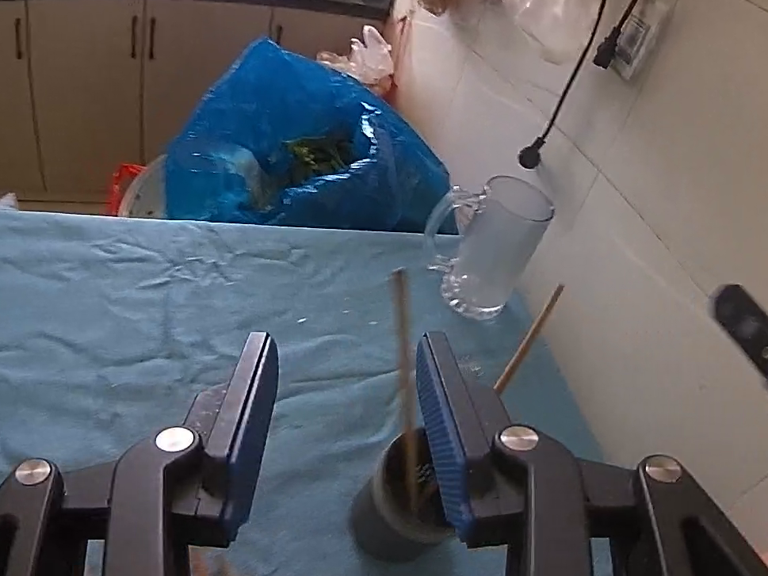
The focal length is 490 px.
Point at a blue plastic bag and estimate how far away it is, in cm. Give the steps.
Location: (227, 167)
Opposite edges: (185, 126), (422, 140)
Size in pixels = √((422 − 185)² + (140 − 126)²) = 237 px
Real size ≈ 39.0 cm
Distance from the camera = focal length × real size ÷ size in pixels = 490 × 39.0 ÷ 237 = 80.6 cm
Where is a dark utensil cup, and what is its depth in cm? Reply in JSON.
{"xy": [385, 532], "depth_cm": 27.4}
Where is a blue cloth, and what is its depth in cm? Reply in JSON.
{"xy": [59, 339], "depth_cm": 38.9}
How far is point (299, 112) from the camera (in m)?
0.805
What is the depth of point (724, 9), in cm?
38.1
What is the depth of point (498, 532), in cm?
6.2
